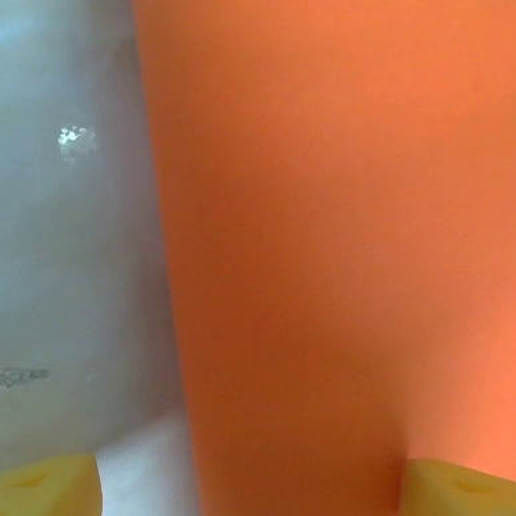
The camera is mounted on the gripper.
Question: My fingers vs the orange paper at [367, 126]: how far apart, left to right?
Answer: 1.6 centimetres to the right

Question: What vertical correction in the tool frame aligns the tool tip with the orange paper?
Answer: 6.0 centimetres up

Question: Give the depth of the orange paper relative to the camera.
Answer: Approx. 7.3 centimetres

